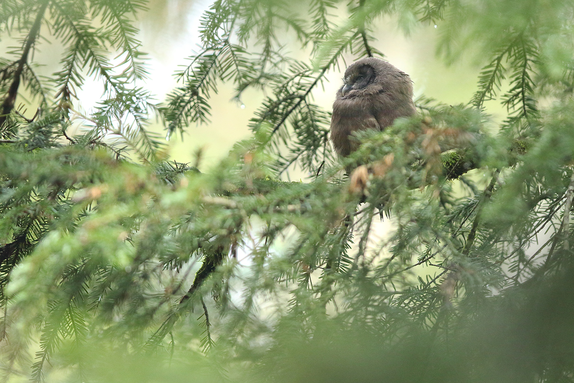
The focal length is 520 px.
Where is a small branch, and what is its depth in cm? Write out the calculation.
Pixel: (478, 212)
Endpoints: (463, 253), (497, 169)
Size in pixels = √((497 - 463)² + (253 - 169)²) = 91 px
Actual size ≈ 10.5 cm
Depth = focal length · actual size / size in pixels = 520 · 10.5 / 91 = 60.0 cm
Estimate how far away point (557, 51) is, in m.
0.475
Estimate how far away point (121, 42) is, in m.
0.756
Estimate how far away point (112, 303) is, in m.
0.584
